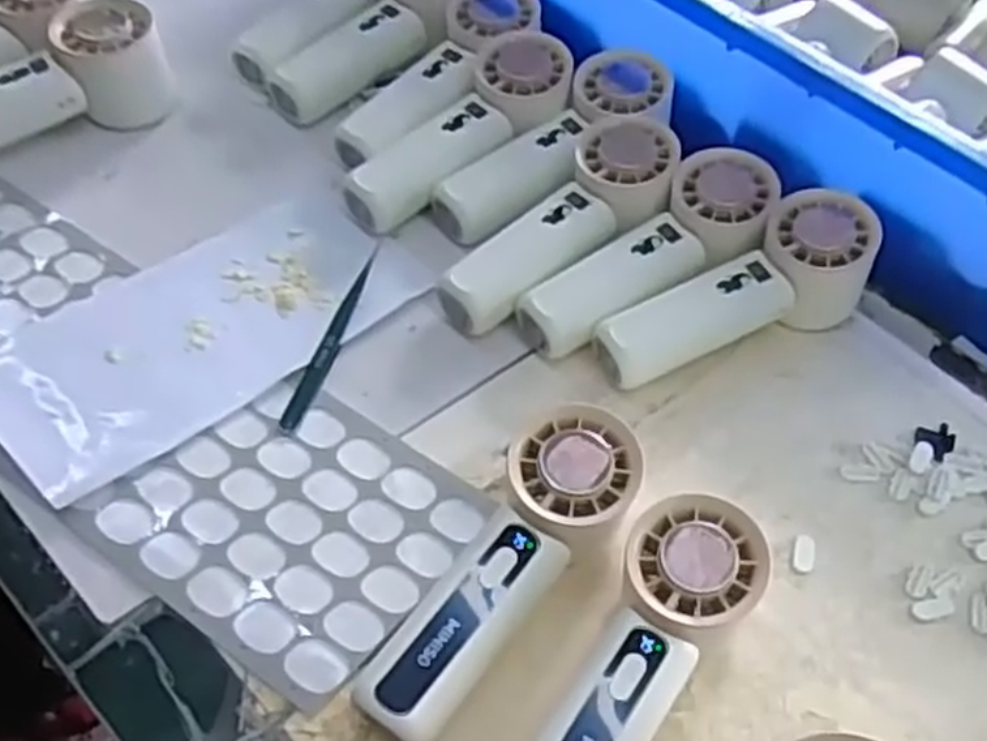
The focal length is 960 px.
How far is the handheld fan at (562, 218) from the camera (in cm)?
51.7
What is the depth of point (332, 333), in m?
0.491
